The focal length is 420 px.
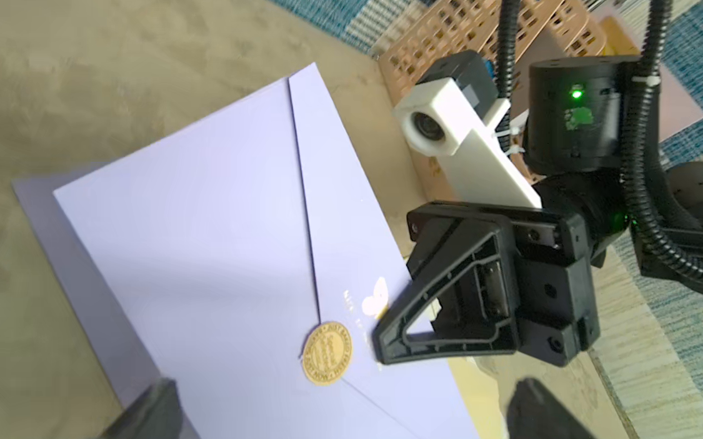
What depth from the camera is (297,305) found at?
18.9cm

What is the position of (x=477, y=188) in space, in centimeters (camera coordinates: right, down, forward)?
(7.0, -1.8, 23.4)

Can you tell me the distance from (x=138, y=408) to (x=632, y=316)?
82.1 cm

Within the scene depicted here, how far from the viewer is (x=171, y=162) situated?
15.7cm

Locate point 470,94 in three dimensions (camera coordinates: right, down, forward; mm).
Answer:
(61, -61, 211)

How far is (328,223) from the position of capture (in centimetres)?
19.3

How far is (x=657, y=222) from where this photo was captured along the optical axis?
0.238 m

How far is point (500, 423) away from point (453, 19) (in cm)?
47.8

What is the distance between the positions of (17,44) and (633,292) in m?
0.858

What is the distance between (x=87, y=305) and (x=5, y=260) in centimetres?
4.4

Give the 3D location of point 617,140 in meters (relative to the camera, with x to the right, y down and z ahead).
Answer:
(0.144, -0.041, 0.224)

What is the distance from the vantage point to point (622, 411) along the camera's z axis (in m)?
0.729

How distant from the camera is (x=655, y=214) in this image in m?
0.238

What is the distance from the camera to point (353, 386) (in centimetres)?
20.6

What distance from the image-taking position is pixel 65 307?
0.230 metres

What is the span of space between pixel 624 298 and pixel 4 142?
841mm

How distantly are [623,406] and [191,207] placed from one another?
2.657ft

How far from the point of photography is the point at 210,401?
171 millimetres

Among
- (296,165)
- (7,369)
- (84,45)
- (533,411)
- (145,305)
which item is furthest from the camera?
(84,45)

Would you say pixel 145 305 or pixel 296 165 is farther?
pixel 296 165

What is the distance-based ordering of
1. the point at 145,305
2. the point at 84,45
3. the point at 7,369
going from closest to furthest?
the point at 145,305 → the point at 7,369 → the point at 84,45

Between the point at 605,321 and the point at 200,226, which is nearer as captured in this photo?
the point at 200,226
